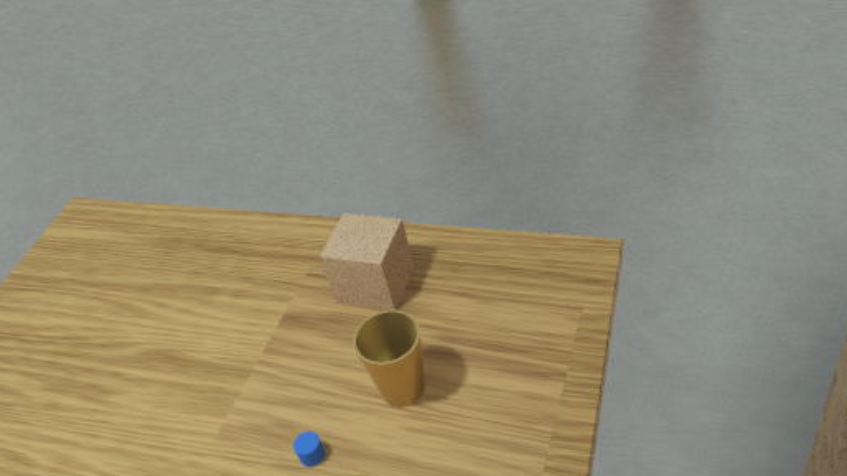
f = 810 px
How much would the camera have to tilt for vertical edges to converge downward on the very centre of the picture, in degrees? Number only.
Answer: 46
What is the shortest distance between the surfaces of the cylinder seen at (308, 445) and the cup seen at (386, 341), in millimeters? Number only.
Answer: 79
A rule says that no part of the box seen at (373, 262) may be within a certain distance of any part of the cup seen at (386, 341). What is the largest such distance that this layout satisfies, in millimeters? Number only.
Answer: 80
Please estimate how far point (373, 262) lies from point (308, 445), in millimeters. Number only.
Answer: 215
